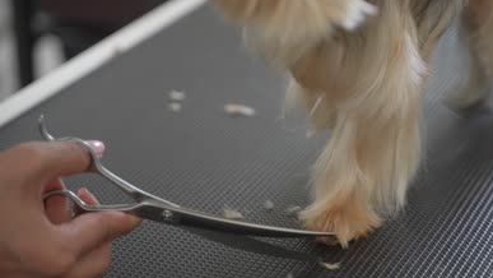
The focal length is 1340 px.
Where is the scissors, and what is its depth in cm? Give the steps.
Pixel: (185, 214)
Edges: (40, 130), (317, 260)
Apparent span = sqrt((317 - 40)**2 + (260 - 130)**2) = 306 px
Actual span ~ 18.0 cm
Distance from the camera = focal length * actual span / apparent span = 1340 * 18.0 / 306 = 78.8 cm
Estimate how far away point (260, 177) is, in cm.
94.1
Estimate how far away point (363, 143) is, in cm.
87.7
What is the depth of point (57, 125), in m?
1.002
